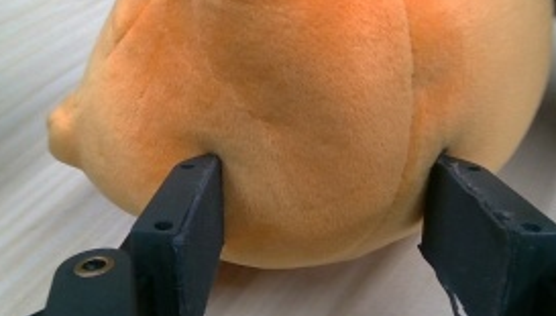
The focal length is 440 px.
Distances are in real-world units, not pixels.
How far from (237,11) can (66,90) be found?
0.500ft

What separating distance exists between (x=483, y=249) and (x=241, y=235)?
0.173 feet

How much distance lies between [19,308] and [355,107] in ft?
0.440

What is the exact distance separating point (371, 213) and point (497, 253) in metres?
0.029

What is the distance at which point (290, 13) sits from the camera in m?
0.099

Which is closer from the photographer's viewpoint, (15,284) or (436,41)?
(436,41)

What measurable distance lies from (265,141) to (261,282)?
73 millimetres

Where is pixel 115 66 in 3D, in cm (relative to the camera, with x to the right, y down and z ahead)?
(-3.9, -2.2, 10.6)

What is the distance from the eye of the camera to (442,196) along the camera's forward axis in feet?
0.301

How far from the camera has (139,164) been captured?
0.354 feet

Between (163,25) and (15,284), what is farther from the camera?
(15,284)

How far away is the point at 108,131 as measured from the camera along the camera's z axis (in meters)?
0.111

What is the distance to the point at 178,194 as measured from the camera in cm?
8.1

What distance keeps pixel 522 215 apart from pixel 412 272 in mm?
83

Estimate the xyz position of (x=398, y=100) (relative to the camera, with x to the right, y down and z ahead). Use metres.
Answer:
(0.024, -0.011, 0.088)

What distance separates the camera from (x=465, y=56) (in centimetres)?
8.9

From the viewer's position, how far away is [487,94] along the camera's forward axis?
95 mm

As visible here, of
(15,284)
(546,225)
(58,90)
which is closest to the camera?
(546,225)

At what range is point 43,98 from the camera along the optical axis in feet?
0.715

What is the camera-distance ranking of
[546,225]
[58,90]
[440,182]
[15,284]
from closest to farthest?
[546,225] → [440,182] → [15,284] → [58,90]

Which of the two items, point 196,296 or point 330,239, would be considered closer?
point 196,296

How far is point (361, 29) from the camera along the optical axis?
0.277 ft

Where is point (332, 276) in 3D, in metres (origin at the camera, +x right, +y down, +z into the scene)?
(0.019, 0.041, 0.151)
